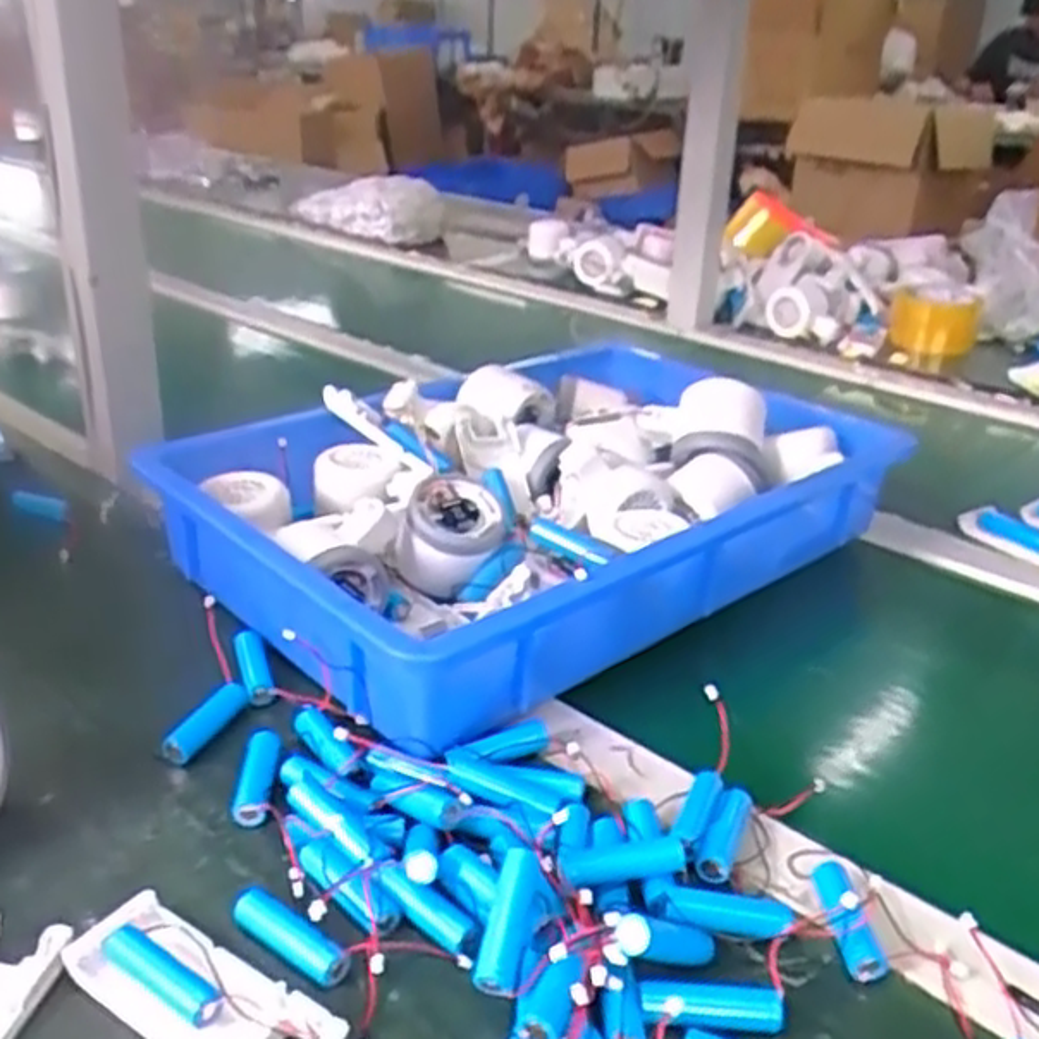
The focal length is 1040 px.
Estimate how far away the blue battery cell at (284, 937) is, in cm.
39.6
